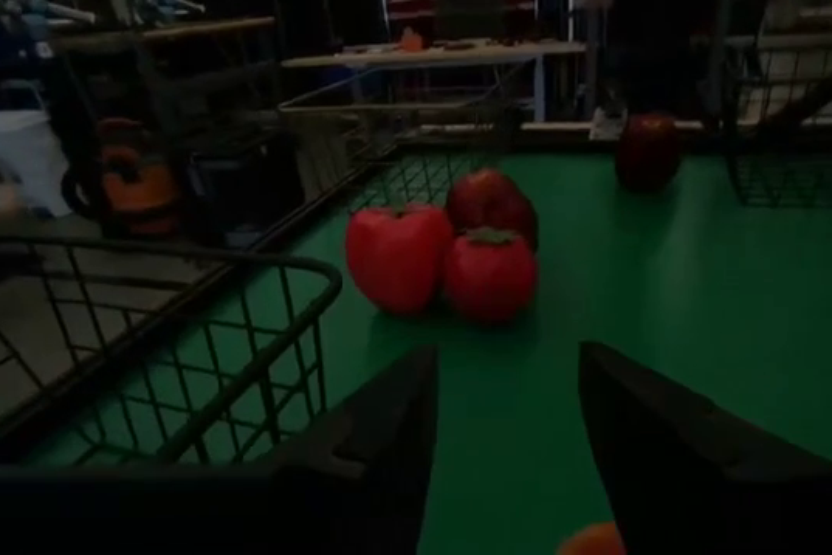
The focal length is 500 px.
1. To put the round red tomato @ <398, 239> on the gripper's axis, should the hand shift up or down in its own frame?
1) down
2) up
1) down
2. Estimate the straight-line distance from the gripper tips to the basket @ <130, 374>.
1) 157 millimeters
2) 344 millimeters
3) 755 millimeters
2) 344 millimeters
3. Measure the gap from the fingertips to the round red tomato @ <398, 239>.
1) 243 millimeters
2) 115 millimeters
1) 243 millimeters
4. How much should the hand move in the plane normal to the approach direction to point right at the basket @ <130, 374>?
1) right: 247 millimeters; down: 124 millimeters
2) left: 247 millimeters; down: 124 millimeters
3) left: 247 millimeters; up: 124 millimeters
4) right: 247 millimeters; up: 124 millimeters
2) left: 247 millimeters; down: 124 millimeters
